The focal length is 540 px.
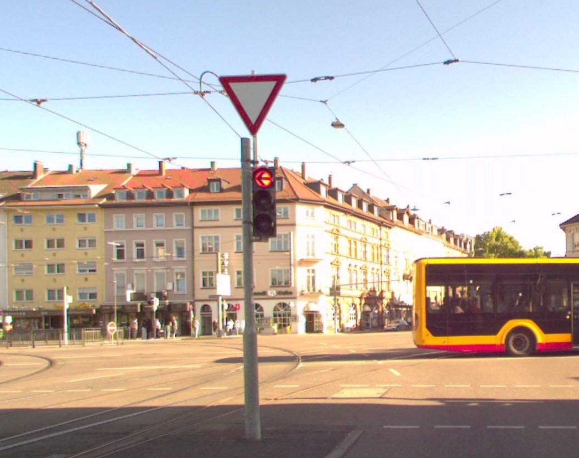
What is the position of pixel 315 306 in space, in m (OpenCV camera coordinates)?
(3.02, 8.22, 59.63)

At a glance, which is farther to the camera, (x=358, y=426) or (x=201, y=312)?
(x=201, y=312)

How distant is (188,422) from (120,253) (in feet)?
212

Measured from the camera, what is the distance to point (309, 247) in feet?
201

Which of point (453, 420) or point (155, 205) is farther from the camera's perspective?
point (155, 205)

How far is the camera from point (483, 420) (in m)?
6.65

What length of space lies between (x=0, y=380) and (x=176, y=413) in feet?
28.7

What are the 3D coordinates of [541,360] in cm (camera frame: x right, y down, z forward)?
(708, 363, 1388)

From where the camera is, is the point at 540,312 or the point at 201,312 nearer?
the point at 540,312

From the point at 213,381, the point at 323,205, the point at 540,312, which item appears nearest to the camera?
the point at 213,381

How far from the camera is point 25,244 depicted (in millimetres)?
74053

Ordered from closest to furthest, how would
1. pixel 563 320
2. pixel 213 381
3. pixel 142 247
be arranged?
pixel 213 381 → pixel 563 320 → pixel 142 247

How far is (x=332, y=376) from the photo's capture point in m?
12.4

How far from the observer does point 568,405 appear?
7295 millimetres

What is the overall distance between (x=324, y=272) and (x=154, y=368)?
148 feet

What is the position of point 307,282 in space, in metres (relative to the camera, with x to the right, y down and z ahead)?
(2.27, 5.68, 60.60)

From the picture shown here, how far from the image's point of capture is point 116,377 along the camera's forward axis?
14.9 metres

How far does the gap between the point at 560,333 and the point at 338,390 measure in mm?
11031

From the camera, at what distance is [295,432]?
6.72 meters

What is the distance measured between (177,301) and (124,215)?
10983 millimetres

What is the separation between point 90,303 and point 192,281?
1145 centimetres

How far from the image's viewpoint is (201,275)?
64.1 metres

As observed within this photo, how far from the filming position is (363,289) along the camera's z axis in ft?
225
